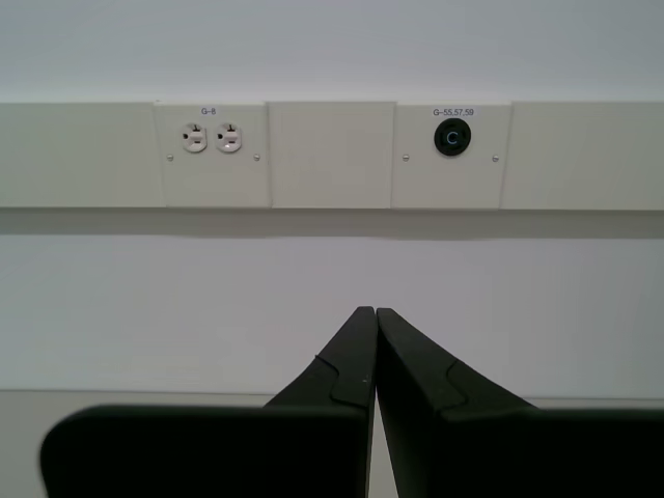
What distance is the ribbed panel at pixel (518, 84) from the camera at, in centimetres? I'd need a view that shows the ribbed panel, and this one doesn't.
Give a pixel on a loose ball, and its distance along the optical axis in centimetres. I don't see any loose ball in this image.
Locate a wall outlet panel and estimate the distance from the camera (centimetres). (213, 138), 41.1 cm
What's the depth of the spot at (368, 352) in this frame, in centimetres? 7.7 cm.
